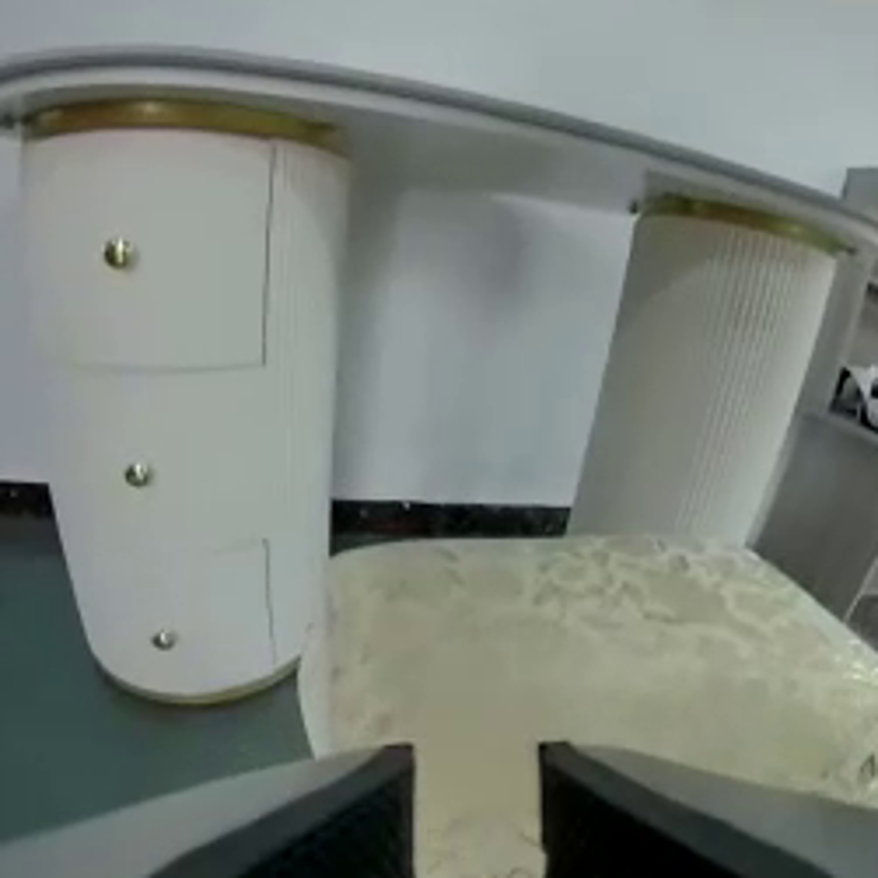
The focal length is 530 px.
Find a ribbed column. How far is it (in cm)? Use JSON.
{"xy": [708, 379], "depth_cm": 61.4}
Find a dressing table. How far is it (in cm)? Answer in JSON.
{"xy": [411, 117], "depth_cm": 39.5}
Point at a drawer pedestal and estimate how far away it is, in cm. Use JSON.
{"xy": [187, 407], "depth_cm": 48.1}
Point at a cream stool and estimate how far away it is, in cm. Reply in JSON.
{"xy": [596, 648], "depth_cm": 26.3}
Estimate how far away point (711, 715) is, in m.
0.228
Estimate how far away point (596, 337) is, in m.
1.058
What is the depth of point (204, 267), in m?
0.432
